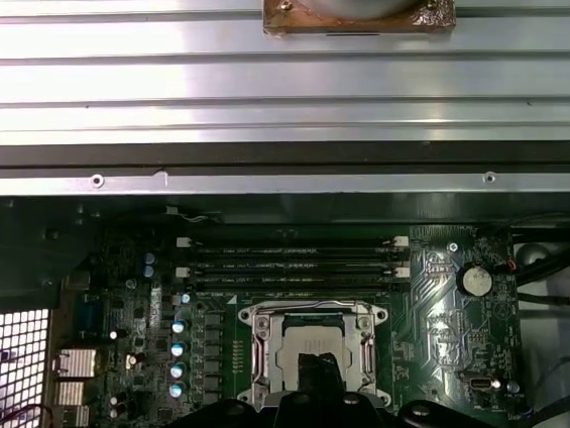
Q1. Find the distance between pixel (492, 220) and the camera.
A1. Approximately 0.274 meters.

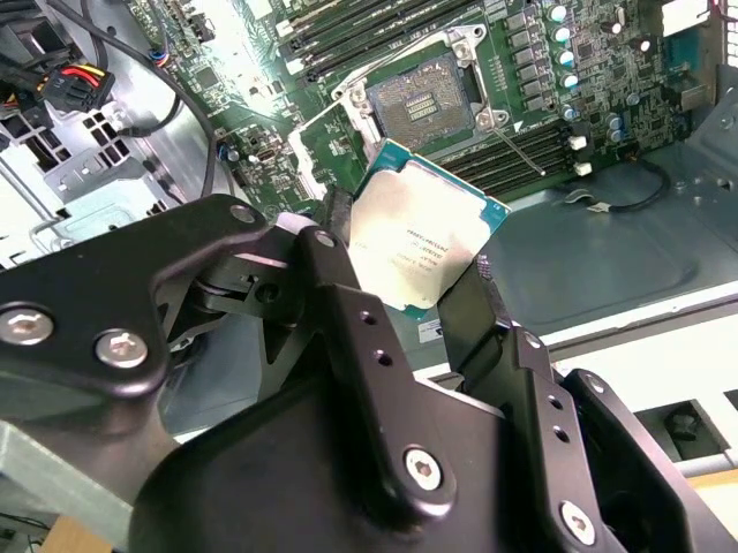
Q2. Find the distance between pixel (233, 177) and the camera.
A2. Approximately 0.334 meters.

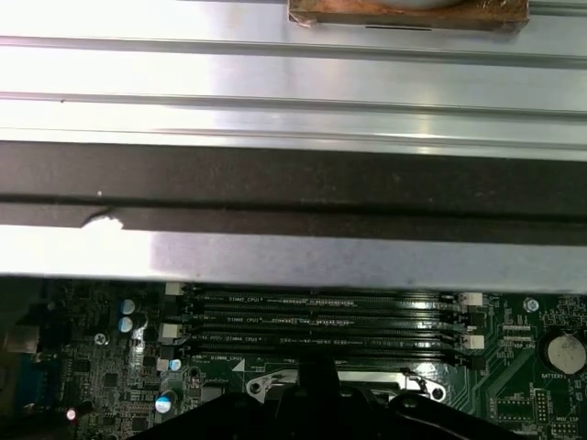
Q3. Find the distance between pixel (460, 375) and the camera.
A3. Approximately 0.189 meters.

